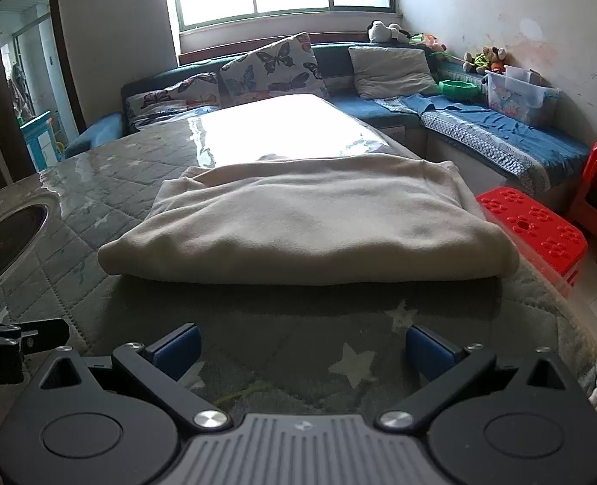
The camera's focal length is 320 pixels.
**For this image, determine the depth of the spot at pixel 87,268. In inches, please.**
Around 9.2 inches

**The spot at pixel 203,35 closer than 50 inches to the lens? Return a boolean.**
False

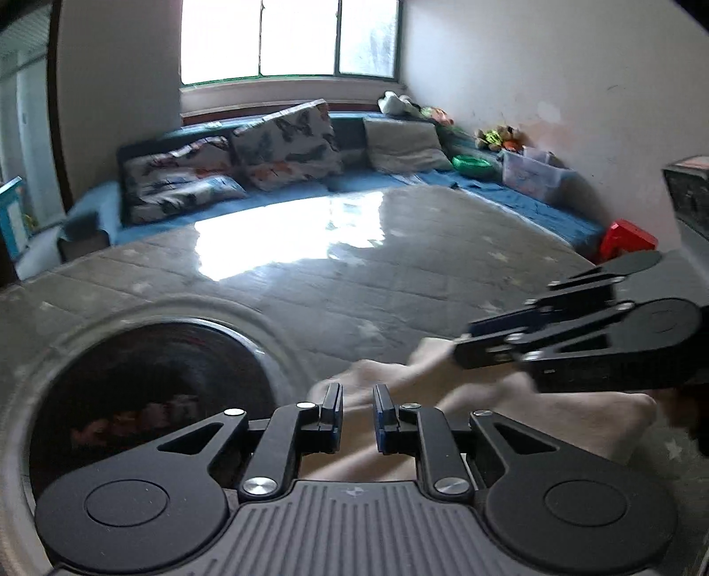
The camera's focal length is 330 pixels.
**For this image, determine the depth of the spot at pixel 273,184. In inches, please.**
Around 66.1 inches

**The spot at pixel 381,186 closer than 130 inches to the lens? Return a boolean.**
True

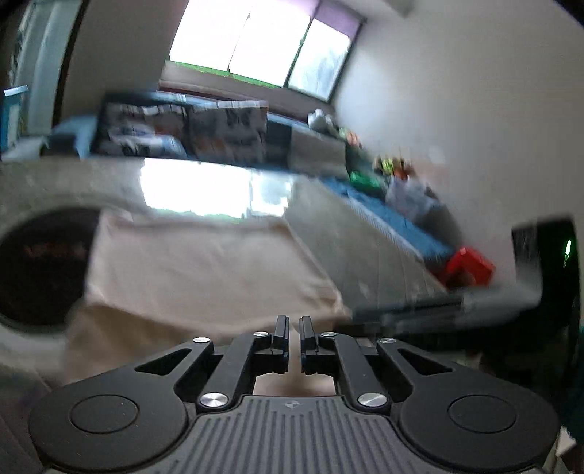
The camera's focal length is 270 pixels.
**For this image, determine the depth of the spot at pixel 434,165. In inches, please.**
Around 78.5 inches

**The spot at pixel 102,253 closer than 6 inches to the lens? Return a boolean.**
False

